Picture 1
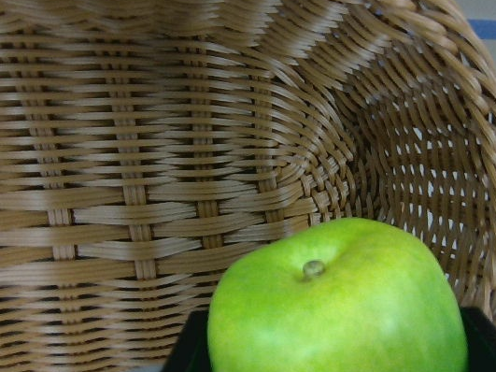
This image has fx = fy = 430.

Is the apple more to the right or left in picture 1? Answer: right
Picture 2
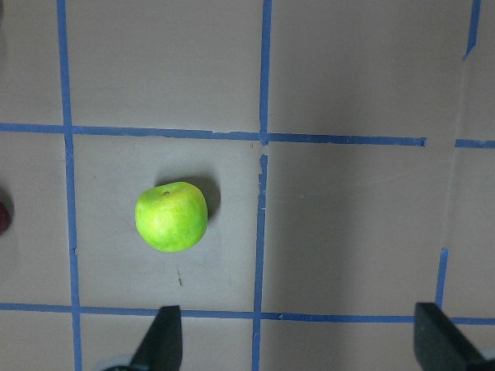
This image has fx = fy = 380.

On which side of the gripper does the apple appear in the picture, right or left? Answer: left
